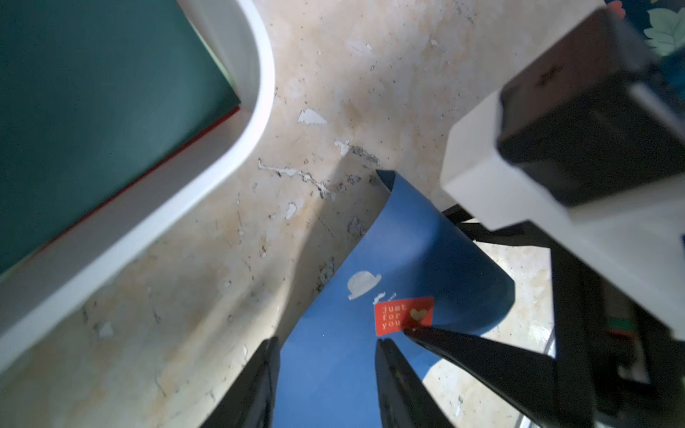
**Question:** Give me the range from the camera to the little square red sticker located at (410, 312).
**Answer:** 150 mm.

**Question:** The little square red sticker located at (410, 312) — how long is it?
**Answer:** 38 mm.

